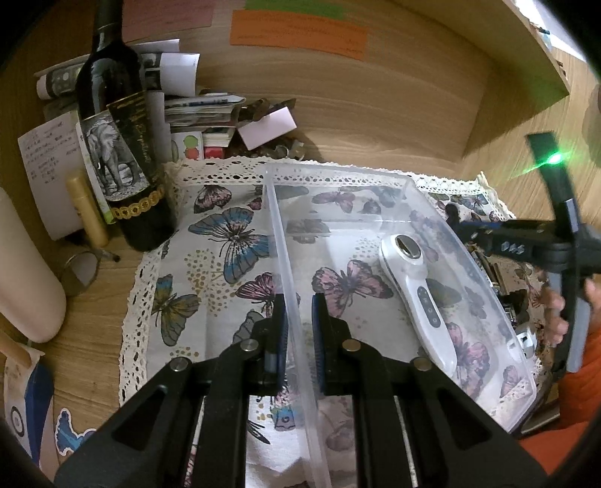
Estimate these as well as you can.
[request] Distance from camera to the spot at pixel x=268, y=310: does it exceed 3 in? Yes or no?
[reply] yes
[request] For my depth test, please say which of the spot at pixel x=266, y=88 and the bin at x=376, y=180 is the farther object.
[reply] the spot at pixel x=266, y=88
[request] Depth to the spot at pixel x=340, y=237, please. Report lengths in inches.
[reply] 10.0 in
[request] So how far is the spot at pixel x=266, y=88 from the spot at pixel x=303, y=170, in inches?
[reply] 7.7 in
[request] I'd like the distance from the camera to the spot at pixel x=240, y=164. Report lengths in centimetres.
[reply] 26.3 cm
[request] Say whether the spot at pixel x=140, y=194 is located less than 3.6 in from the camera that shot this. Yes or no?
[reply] no
